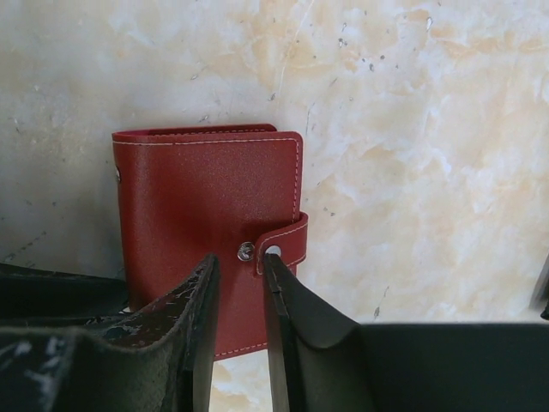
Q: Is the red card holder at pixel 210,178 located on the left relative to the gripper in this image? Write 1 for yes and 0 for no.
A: 1
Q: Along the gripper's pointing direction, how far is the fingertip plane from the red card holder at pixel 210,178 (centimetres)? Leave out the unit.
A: 2.5
